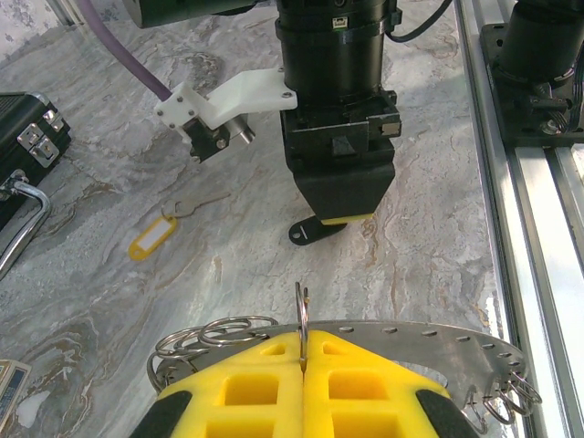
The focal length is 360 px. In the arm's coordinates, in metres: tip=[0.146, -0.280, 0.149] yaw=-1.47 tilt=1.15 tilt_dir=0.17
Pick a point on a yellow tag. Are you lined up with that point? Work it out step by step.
Yellow tag: at (149, 241)
Where the gripper would land, going straight down: below the image
Error right in the image: about -0.152 m
Error up in the image: about 0.146 m
Image right, in the arm's axes = (cos(yaw), sin(yaw)) = (cos(-1.47), sin(-1.47)) = (0.101, -0.995)
Image up, in the arm's axes = (-sin(yaw), cos(yaw)) = (0.995, 0.101)
Move = error right * image right + error up * image up = -0.152 * (0.101, -0.995) + 0.146 * (0.995, 0.101) = (0.130, 0.166) m
Goal = tip + move = (0.146, -0.280) + (0.130, 0.166) = (0.276, -0.114) m
Length of the move = sqrt(0.130^2 + 0.166^2) = 0.211 m
Lined up (within 0.02 m)? 0.211 >= 0.02, so no
